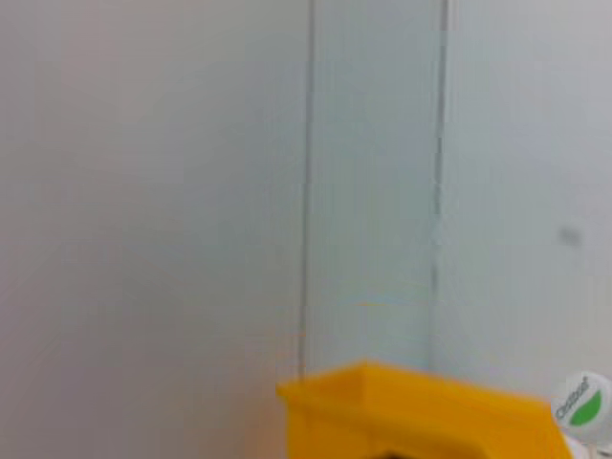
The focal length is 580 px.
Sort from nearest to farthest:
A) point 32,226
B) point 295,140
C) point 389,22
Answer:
1. point 32,226
2. point 295,140
3. point 389,22

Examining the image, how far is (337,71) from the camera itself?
64.4 cm

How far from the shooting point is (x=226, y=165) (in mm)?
505

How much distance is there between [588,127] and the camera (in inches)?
31.97

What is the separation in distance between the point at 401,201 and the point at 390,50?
0.649ft

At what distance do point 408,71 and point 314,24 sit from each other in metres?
0.234

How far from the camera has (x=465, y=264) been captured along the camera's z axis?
0.904 m

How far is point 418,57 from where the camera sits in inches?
32.25

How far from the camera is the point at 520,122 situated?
33.74 inches

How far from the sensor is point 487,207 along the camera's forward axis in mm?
884

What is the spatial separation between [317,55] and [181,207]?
247 mm

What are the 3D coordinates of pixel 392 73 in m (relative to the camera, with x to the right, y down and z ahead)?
(0.120, -0.205, 0.756)

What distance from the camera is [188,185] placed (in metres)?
0.471

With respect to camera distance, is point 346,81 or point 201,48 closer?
point 201,48

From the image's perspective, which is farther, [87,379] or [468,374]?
[468,374]

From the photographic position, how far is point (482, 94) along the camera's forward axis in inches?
34.78

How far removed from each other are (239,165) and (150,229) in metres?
0.112

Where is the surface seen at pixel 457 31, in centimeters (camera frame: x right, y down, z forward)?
(24.1, -30.7, 89.8)

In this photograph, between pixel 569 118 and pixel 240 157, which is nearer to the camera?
pixel 240 157

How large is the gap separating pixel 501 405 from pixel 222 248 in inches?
10.72

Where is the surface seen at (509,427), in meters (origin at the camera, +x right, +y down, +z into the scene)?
(0.175, 0.164, 0.491)

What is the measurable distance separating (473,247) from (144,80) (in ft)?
2.017

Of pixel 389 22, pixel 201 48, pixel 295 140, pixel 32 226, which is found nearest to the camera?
pixel 32 226
